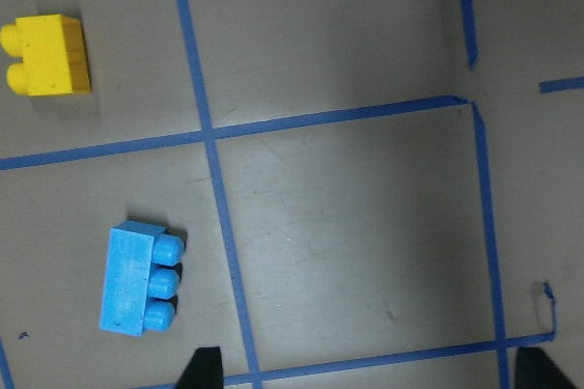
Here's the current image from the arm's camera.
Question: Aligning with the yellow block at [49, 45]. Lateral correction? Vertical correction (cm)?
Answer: 24.3 centimeters left, 14.1 centimeters up

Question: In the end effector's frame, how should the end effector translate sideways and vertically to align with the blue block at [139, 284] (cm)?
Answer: 18.5 centimeters left, 6.1 centimeters down

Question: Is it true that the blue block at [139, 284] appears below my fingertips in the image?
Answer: no

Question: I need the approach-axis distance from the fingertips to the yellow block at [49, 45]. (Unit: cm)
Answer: 24.0 centimeters

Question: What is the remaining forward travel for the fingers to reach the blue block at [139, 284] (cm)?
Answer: 25.3 centimeters

